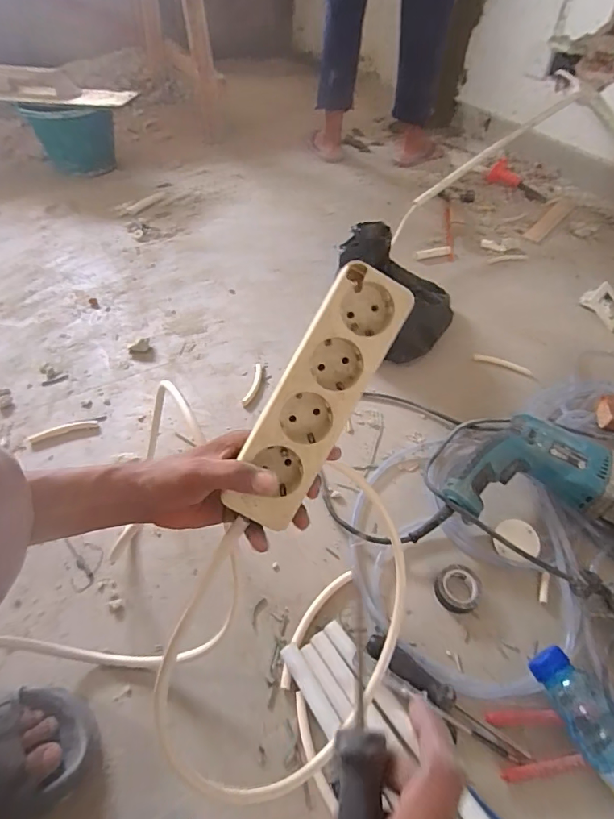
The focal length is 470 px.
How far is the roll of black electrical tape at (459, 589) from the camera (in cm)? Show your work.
Edge pixels: (457, 564), (457, 614)
Physical size ≈ 6.5 cm
Size in pixels = 614 - 564 = 50 px
Depth = focal length × physical size / size in pixels = 470 × 6.5 / 50 = 61.1 cm
